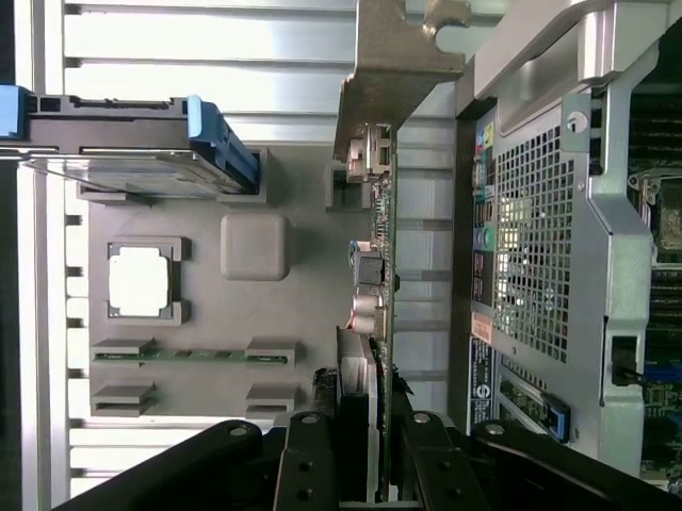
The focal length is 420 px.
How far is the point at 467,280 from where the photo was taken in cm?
31.2

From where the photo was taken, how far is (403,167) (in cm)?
32.6

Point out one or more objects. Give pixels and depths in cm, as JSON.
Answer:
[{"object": "gpu", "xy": [380, 277], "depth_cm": 13.9}]

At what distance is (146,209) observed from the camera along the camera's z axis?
314 mm

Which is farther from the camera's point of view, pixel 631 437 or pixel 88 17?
pixel 88 17

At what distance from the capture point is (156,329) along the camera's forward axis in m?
0.318

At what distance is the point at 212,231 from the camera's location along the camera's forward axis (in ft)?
1.039

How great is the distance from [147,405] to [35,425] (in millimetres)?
101

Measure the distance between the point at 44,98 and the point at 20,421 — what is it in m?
0.289

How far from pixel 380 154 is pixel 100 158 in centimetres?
12.2

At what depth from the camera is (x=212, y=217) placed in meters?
0.316

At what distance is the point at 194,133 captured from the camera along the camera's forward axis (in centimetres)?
15.8

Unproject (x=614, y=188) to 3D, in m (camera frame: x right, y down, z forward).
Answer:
(0.114, -0.030, 0.173)

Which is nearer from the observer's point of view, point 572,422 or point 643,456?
point 572,422

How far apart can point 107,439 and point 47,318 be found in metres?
0.106

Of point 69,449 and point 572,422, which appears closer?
point 572,422

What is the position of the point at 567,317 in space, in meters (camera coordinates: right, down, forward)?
(0.102, 0.026, 0.187)

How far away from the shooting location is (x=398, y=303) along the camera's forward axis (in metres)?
0.330
